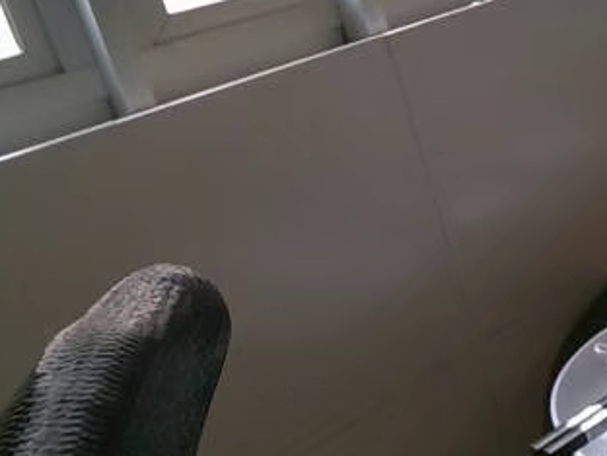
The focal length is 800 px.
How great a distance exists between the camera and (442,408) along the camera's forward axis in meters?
0.56

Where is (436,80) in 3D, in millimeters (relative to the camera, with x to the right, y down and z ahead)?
(93, -103, 545)

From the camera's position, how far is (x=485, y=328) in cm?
57.6

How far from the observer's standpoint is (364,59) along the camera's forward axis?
1.688ft

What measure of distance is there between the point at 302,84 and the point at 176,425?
1.380 feet

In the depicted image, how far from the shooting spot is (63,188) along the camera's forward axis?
426 millimetres

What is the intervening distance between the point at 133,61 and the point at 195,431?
1.412ft

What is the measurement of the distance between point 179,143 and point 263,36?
153 mm

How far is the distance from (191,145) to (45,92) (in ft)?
0.36

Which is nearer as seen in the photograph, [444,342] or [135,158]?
[135,158]

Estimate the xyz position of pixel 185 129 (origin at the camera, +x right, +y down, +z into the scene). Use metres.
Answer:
(-0.066, -0.056, 0.457)

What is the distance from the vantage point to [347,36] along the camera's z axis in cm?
60.3

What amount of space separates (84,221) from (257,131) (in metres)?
0.11

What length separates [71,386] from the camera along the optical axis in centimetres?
7.3

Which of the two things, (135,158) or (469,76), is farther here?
(469,76)

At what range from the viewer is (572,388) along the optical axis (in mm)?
426

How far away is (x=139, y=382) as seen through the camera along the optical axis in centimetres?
7.7

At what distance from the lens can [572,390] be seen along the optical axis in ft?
1.39

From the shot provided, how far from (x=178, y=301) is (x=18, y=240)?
13.69 inches

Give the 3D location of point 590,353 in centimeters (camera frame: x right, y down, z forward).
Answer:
(16.6, 7.3, 44.6)
